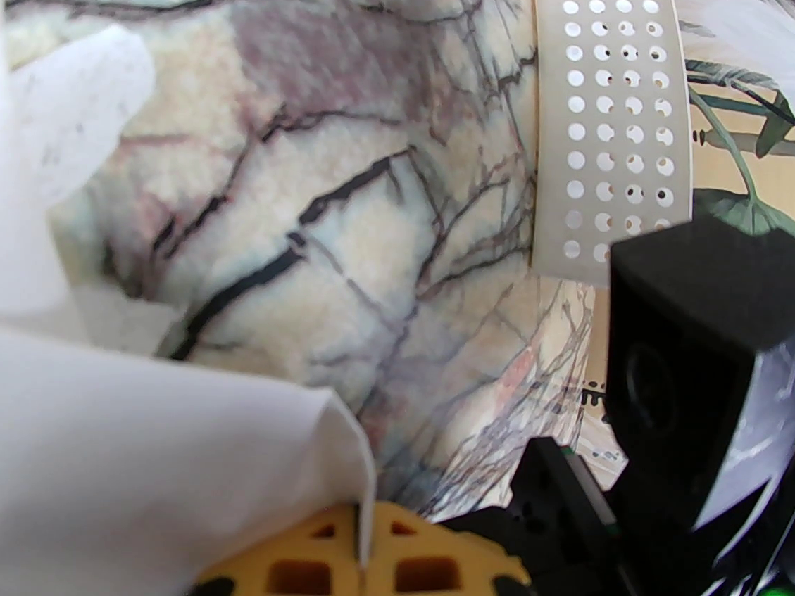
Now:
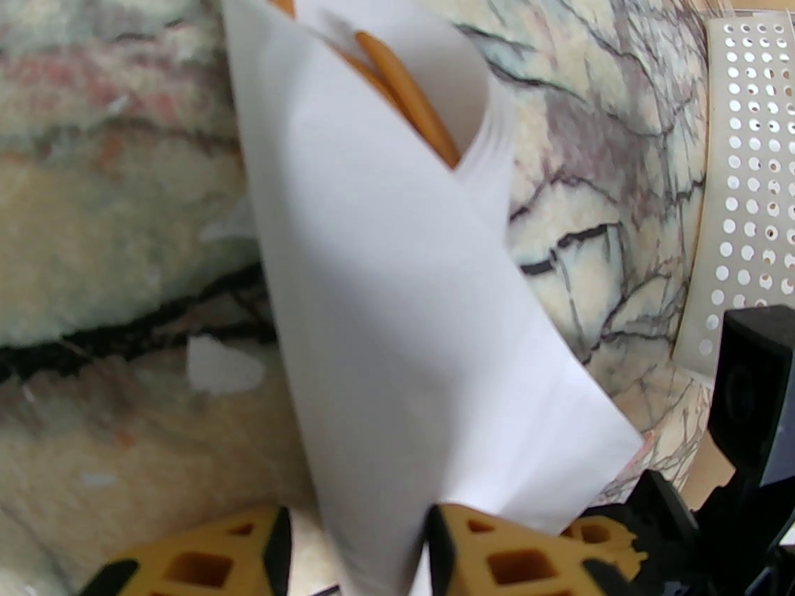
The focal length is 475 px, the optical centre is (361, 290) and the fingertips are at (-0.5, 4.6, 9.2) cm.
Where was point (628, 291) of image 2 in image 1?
[446, 226]
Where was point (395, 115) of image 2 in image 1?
out of view
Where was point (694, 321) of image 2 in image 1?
[551, 220]
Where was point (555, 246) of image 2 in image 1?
[295, 226]
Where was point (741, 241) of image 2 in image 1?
[594, 119]
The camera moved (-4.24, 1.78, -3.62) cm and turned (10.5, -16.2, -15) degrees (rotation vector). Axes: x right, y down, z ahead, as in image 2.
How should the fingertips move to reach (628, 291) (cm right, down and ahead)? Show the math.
Same point in image 1: (446, 226)
Lens distortion: small
Corrected for the turn = (446, 226) rotated by (-10.5, 16.2, 15) degrees = (598, 356)
Shift in y = 356 - 291 = 65 px
Pixels from centre = 356 - 290 = 66 px
Depth = (focal length * move down - pixels from centre * move ahead) / shift = (475 * 1.78 - 66 * (-3.62)) / 65 = (845.5 - (-238.92)) / 65 = 1084.42 / 65 = 16.7 cm
Right of the camera ~ 10.8 cm
Down from the camera ~ 0.1 cm
From the fingertips = (right, down, depth) - fingertips = (10.8, 0.1, 16.7) - (-0.5, 4.6, 9.2) = (11.3, -4.5, 7.5) cm
Between the fingers? no
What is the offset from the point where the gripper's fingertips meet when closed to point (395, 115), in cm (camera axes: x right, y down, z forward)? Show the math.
Same point in image 1: out of view, so can't triangulate
Depth by eye ~ 7.2 cm
Right of the camera ~ 0.5 cm
Down from the camera ~ -2.8 cm
From the fingertips = (right, down, depth) - fingertips = (0.5, -2.8, 7.2) - (-0.5, 4.6, 9.2) = (1.0, -7.4, -2.0) cm
Between the fingers? no
